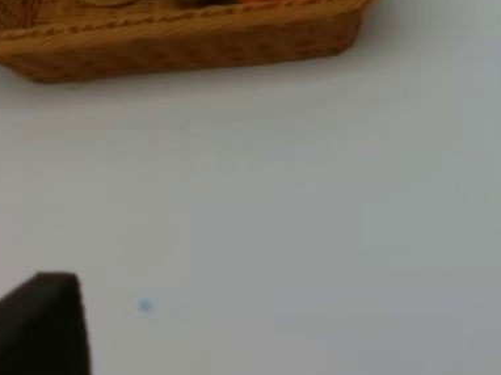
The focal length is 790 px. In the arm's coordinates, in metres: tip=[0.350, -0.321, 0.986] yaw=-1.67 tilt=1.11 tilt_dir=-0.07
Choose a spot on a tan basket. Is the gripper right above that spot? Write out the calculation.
Tan basket: pixel (163, 34)
Going straight down, the gripper lands: below the image
Error right in the image ≈ -0.135 m
Error up in the image ≈ 0.292 m
Image right, in the arm's axes = (cos(yaw), sin(yaw)) = (cos(-1.67), sin(-1.67)) = (-0.099, -0.995)
Image up, in the arm's axes = (-sin(yaw), cos(yaw)) = (0.995, -0.099)
Move = error right * image right + error up * image up = -0.135 * (-0.099, -0.995) + 0.292 * (0.995, -0.099) = (0.304, 0.105) m
New position = tip + move = (0.350, -0.321) + (0.304, 0.105) = (0.654, -0.216) m
Length of the move = sqrt(0.304^2 + 0.105^2) = 0.322 m
Lined up (within 0.02 m)? 0.322 >= 0.02, so no
